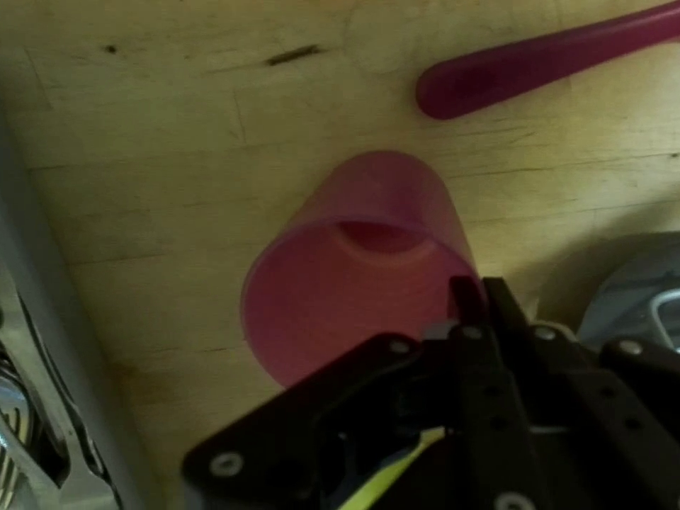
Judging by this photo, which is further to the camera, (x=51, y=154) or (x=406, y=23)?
(x=51, y=154)

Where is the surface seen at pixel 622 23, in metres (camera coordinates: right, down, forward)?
(0.106, -0.087, 0.187)

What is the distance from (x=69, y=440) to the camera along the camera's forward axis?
0.869 feet

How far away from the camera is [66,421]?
26.0 cm

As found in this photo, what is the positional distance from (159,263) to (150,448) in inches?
5.29

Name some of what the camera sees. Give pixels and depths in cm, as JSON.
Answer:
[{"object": "cup", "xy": [348, 297], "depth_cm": 21.7}]

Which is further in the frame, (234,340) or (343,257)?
(234,340)

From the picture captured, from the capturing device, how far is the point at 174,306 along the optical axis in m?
0.263

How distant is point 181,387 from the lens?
0.958 ft

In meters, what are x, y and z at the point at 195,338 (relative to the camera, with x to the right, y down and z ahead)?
(-0.073, 0.043, 0.274)

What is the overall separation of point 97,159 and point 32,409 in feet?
0.426

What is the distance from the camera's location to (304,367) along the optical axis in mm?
183

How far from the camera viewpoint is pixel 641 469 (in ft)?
0.237

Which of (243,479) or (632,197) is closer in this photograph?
(243,479)

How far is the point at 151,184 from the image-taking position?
0.749ft

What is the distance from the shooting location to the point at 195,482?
0.082m

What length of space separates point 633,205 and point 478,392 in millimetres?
178

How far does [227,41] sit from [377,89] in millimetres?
58
